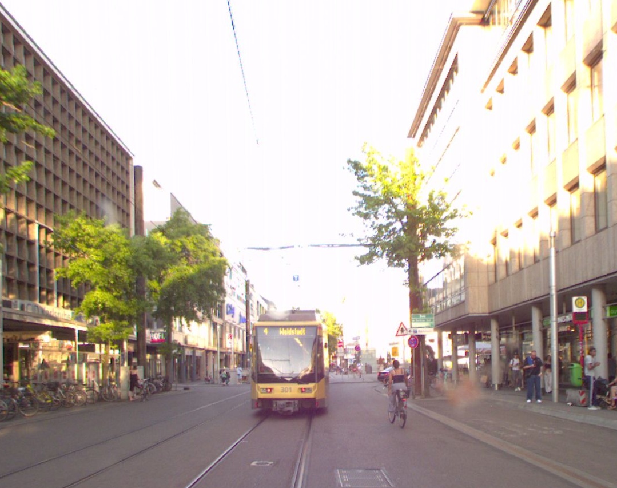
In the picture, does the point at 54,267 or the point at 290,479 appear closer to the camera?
the point at 290,479

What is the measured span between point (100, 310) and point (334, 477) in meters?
21.6

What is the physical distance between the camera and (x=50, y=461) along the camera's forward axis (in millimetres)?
9485

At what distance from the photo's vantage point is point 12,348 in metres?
26.1

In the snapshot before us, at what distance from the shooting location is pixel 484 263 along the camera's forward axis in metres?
28.2

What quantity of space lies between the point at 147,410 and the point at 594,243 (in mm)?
16746

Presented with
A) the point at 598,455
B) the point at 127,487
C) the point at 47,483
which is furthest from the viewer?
the point at 598,455

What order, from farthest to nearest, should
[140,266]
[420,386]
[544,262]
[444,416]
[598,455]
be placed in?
[420,386] > [140,266] > [544,262] > [444,416] > [598,455]

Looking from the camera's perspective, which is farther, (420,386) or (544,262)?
(420,386)

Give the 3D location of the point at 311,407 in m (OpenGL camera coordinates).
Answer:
(0.10, -4.92, -16.42)

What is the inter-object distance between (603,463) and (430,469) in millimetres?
2741

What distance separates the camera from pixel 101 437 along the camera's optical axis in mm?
12689

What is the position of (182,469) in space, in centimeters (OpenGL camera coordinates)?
(-194, -341, -812)

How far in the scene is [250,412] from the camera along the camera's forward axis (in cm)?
1878

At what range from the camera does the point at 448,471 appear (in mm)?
7432

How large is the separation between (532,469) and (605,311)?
45.2ft

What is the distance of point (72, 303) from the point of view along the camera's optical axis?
107 feet

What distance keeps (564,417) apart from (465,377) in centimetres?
2236

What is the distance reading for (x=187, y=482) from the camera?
23.6 ft

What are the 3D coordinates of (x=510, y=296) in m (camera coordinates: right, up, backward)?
(9.11, -2.37, -24.63)

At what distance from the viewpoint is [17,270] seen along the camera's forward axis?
1078 inches

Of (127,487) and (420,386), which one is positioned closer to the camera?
(127,487)

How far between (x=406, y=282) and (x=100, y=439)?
16.7 m
